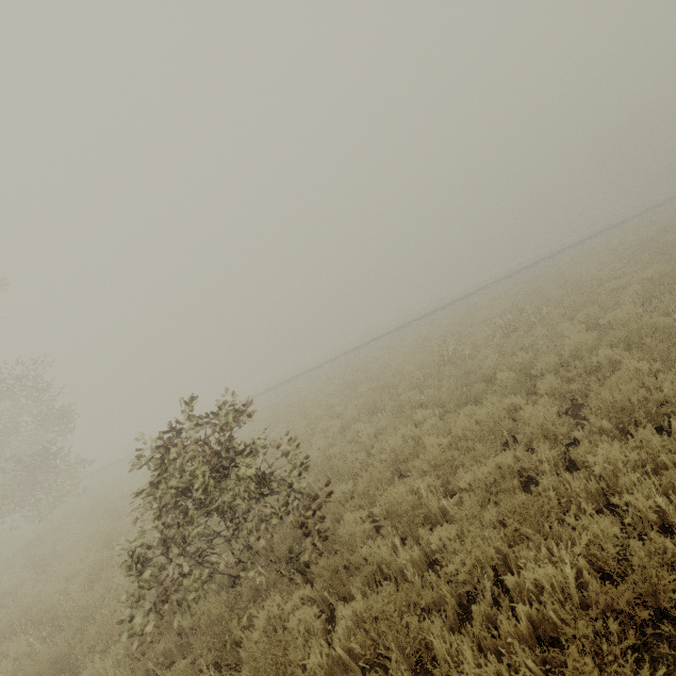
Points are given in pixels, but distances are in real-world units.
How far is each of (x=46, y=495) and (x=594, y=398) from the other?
21567 mm

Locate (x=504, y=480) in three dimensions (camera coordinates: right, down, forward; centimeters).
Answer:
(237, 204, 486)

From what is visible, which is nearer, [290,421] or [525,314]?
[525,314]

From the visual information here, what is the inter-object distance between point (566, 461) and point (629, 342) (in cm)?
373

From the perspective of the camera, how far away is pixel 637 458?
12.9 feet

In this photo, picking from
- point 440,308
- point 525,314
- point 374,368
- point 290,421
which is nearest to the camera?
point 525,314

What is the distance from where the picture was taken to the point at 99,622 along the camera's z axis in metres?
5.46

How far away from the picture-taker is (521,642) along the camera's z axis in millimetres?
2851

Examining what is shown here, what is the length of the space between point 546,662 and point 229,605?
155 inches

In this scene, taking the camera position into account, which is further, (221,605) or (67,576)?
(67,576)

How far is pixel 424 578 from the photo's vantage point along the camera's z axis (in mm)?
3974

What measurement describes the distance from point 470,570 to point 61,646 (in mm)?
6224

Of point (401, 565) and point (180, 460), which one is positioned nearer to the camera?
point (401, 565)

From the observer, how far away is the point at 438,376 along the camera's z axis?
10992 millimetres

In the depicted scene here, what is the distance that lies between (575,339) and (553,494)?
17.1 feet

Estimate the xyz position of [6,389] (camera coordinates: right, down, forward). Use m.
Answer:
(-15.20, 2.37, 15.61)

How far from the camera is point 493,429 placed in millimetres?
6084

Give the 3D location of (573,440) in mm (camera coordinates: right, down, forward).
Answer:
(3765, 1645, 5448)

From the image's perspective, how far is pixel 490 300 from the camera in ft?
76.4

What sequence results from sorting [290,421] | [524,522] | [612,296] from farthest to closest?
[290,421]
[612,296]
[524,522]

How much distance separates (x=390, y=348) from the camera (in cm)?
2278

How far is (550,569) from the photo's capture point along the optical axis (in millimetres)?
3025
